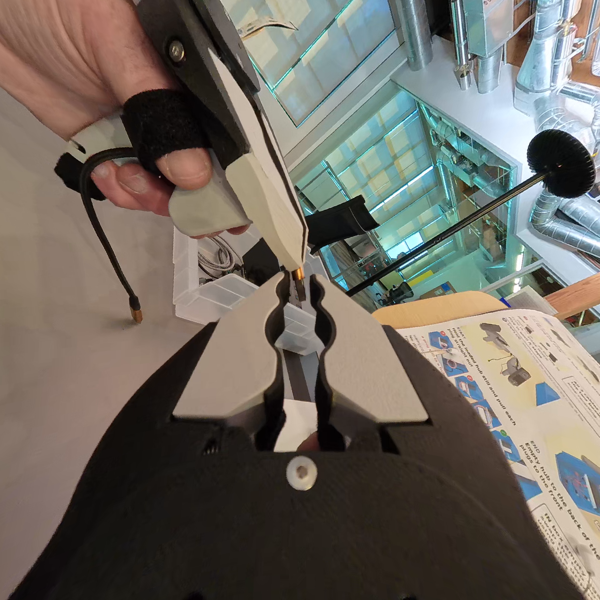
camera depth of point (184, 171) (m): 0.1
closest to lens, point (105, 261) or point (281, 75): point (105, 261)
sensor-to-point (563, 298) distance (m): 2.0
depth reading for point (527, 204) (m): 3.0
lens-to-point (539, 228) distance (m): 3.0
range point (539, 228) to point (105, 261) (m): 4.1
